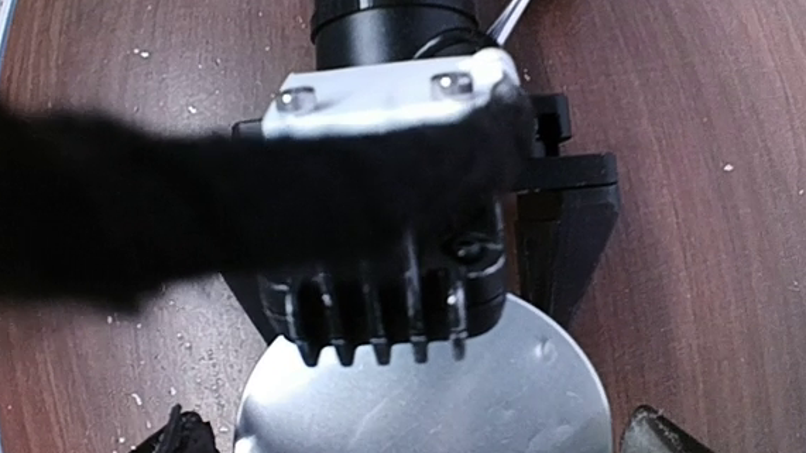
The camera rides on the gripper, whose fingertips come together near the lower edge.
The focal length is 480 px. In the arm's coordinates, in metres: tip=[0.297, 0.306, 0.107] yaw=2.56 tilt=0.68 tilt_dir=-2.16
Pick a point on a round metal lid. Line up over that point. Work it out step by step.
Round metal lid: at (491, 439)
Where the gripper would land: (417, 445)
Error right in the picture ≈ 0.016 m
Error up in the picture ≈ 0.002 m
Picture right, in the arm's axes = (cos(yaw), sin(yaw)) = (cos(2.56), sin(2.56)) = (-0.836, 0.549)
Picture up, in the arm's axes = (-sin(yaw), cos(yaw)) = (-0.549, -0.836)
Move = error right * picture right + error up * picture up = 0.016 * (-0.836, 0.549) + 0.002 * (-0.549, -0.836) = (-0.014, 0.007) m
New position = tip + move = (0.297, 0.306) + (-0.014, 0.007) = (0.283, 0.313) m
Distance to move = sqrt((-0.014)^2 + 0.007^2) = 0.016 m
Lined up before moving (within 0.02 m)? 0.016 < 0.02, so yes
